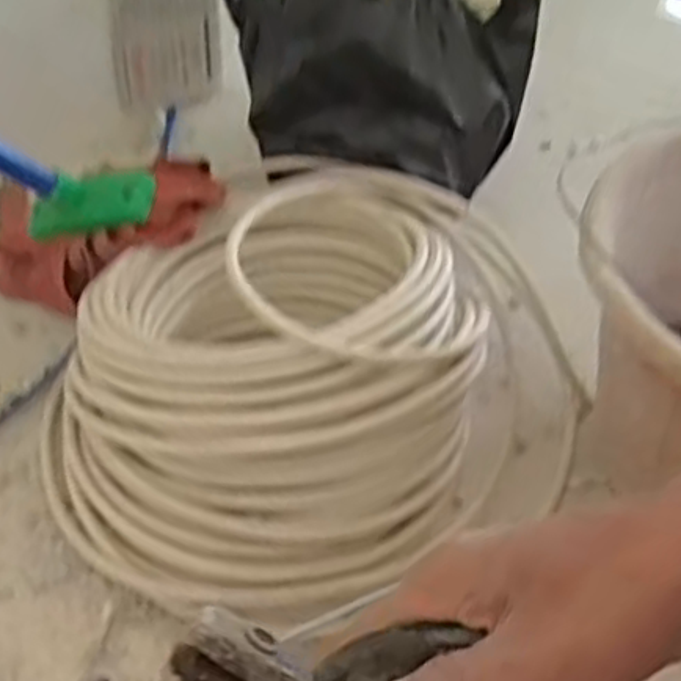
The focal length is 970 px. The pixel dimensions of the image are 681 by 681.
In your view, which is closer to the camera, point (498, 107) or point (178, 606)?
point (178, 606)

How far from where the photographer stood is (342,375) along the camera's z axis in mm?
581

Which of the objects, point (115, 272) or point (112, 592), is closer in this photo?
point (112, 592)

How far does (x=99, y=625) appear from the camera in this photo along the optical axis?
23.74 inches

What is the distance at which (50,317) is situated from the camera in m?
0.797

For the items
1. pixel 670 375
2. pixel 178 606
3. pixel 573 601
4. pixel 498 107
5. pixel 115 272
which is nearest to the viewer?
pixel 573 601

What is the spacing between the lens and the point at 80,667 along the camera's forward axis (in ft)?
1.903

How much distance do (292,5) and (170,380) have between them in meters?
0.325

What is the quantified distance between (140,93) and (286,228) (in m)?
0.317

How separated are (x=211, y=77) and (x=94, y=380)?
51.4cm

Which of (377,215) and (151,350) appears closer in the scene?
(151,350)

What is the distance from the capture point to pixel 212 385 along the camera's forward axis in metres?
0.594

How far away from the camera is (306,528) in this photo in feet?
1.941

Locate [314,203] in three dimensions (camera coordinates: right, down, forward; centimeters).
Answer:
(-2.0, -10.3, 73.2)

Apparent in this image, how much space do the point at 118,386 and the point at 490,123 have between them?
35.8 centimetres

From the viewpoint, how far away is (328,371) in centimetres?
58.0

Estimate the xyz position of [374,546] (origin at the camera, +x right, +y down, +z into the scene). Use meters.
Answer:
(0.021, 0.130, 0.602)

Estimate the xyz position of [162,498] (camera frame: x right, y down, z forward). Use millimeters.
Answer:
(-112, 99, 602)

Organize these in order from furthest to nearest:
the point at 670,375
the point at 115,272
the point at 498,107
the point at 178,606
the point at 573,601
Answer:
the point at 498,107 → the point at 115,272 → the point at 178,606 → the point at 670,375 → the point at 573,601

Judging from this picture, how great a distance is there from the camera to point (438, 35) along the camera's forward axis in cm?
75.2

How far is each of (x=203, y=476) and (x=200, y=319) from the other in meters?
0.171

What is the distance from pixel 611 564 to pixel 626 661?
0.091ft

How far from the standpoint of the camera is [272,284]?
29.44 inches
